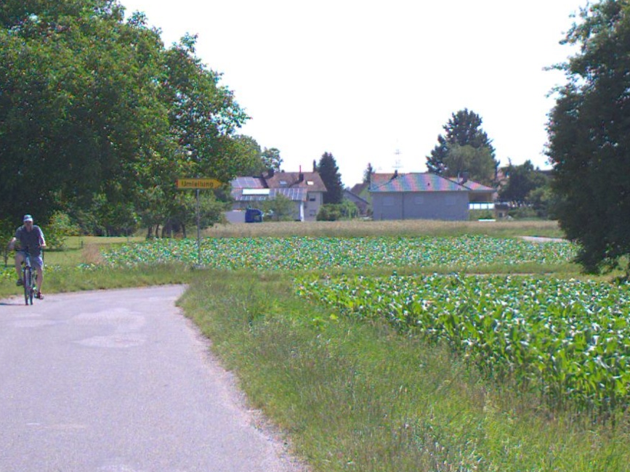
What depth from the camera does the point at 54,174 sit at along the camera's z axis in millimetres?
78133

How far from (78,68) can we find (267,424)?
197ft

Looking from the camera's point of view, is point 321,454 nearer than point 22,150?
Yes

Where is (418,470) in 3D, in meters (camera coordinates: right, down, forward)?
(0.49, 1.11, 11.80)

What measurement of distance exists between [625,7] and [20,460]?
5772 centimetres

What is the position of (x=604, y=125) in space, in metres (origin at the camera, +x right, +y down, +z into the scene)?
(7.67, -2.91, 66.45)

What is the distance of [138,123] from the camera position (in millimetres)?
75891

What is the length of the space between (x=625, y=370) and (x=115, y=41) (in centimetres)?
6007

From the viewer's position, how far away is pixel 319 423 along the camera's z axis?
650 inches

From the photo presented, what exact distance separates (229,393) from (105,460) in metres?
5.66

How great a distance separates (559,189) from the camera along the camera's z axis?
235 feet

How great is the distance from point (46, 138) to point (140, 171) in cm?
335

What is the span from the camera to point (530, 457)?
529 inches

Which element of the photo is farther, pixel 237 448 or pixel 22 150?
pixel 22 150

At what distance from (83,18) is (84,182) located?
5.35 m

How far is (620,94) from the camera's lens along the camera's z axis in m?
66.6

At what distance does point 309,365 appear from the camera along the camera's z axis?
1996cm

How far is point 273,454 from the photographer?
50.5 feet

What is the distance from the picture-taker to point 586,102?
2703 inches

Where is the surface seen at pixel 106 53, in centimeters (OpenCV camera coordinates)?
(-651, -567, 7763)
